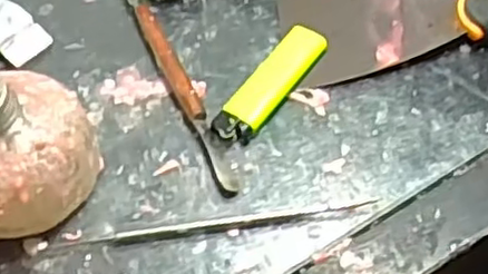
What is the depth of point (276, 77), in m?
0.416
